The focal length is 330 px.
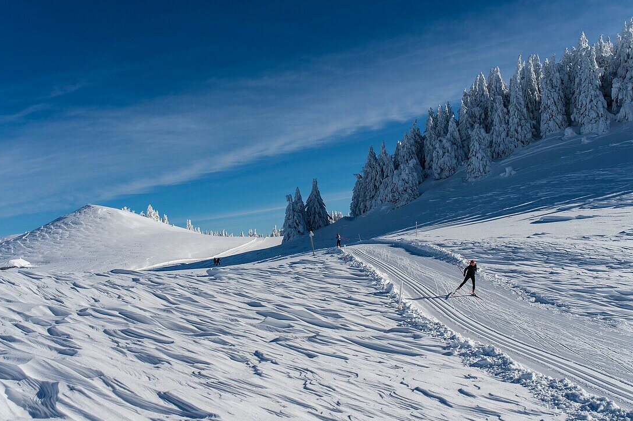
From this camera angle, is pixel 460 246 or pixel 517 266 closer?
pixel 517 266

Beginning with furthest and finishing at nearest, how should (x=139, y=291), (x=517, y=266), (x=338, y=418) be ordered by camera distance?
(x=517, y=266) > (x=139, y=291) > (x=338, y=418)

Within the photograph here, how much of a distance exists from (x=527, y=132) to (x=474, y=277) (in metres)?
58.1

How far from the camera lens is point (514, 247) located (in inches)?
811

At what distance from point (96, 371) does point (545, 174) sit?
178 ft

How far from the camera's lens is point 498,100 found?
63459mm

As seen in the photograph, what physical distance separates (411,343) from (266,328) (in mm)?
4107

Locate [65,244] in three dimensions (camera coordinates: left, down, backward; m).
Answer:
(49.27, 6.65, -65.46)

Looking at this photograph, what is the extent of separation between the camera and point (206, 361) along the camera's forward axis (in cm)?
694

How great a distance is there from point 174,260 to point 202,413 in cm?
5143

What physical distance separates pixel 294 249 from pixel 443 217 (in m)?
19.8

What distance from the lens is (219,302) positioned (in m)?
11.6

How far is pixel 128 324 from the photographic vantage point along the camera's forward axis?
836 cm

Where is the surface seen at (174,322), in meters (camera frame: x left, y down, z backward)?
(3.83, 3.01, -9.02)

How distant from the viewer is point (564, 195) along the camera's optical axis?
122 feet

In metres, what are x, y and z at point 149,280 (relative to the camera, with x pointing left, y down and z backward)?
(6.60, 2.78, -13.25)

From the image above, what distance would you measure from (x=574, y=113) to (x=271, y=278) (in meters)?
62.5

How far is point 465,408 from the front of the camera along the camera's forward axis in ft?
20.2

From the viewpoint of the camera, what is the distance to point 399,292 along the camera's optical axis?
14411mm

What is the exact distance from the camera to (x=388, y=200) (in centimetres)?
6532

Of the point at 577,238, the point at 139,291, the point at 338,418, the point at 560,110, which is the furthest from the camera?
the point at 560,110

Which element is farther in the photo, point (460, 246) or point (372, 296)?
point (460, 246)

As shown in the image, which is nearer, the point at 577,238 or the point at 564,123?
the point at 577,238
